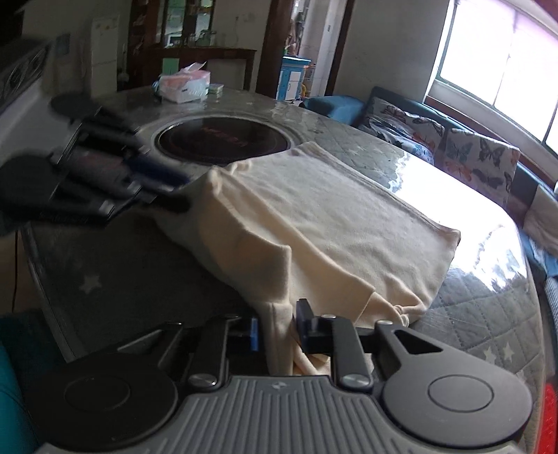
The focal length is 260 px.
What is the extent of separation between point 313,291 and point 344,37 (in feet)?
7.785

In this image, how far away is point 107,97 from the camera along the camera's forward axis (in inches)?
24.26

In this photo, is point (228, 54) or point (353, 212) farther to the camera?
point (228, 54)

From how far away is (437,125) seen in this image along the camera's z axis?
149.3cm

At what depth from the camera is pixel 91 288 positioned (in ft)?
0.538

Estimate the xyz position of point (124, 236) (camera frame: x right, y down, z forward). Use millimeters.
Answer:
(-145, -5, 211)

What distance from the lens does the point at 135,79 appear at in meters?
3.172

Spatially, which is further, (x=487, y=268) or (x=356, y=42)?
(x=356, y=42)

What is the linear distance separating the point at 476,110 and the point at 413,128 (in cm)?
107.6

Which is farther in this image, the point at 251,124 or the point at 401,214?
the point at 251,124

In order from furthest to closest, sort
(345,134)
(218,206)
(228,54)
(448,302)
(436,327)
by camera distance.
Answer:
1. (228,54)
2. (345,134)
3. (448,302)
4. (436,327)
5. (218,206)

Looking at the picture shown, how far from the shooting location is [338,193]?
326 mm

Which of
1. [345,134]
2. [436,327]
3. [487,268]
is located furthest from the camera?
[345,134]

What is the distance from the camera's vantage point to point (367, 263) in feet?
0.773

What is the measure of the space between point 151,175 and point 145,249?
0.208ft

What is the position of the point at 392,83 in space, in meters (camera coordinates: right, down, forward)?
(0.917, -1.286, 1.664)

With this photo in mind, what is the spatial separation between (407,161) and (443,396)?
0.554 metres

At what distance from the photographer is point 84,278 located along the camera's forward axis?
0.169m

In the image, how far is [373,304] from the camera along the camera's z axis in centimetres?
15.9

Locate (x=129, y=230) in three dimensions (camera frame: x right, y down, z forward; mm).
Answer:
(-143, -11, 217)

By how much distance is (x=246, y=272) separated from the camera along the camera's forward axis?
0.139 metres

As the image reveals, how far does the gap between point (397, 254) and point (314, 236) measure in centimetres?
9.3

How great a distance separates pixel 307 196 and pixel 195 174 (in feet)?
0.477
